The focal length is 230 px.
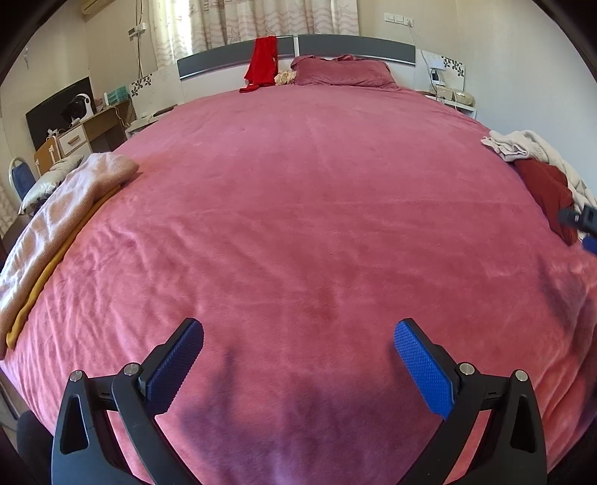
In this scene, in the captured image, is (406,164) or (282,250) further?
(406,164)

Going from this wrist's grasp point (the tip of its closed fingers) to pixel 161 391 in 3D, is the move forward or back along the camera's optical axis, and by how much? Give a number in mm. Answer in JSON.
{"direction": "back", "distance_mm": 68}

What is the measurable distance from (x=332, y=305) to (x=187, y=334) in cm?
10.2

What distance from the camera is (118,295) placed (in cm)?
17.8

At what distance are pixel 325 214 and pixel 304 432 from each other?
7.53 inches

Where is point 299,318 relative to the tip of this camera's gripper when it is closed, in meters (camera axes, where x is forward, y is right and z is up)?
(0.027, 0.002, -0.012)

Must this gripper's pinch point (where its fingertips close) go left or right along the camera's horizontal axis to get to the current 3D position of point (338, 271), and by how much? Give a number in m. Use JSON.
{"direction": "right", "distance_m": 0.033}

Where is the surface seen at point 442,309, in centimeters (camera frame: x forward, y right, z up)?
(14.7, 11.2, -4.4)

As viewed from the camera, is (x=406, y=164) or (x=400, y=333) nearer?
(x=400, y=333)

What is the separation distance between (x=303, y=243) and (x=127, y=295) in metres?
0.180

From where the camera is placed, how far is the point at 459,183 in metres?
0.260

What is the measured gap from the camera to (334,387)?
0.123 meters

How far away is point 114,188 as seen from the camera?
1.096ft

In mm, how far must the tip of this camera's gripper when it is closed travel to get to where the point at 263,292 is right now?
51

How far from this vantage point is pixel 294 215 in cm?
23.2

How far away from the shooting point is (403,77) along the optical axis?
4.075 ft

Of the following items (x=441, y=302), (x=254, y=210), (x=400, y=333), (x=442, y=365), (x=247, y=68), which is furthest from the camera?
(x=247, y=68)

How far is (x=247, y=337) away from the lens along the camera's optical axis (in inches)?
5.93

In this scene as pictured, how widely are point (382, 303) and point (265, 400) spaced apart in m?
0.105

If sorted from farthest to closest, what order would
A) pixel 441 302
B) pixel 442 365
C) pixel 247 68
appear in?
pixel 247 68, pixel 441 302, pixel 442 365

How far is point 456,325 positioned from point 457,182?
8.98 inches

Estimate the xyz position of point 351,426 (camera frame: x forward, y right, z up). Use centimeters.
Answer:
(10.3, 3.2, -10.2)

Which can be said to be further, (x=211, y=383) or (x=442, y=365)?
(x=211, y=383)

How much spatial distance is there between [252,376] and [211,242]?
13.4cm

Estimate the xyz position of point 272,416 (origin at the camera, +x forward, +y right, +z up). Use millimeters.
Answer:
(112, -15, -99)

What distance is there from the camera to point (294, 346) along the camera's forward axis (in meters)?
0.145

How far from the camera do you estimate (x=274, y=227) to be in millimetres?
222
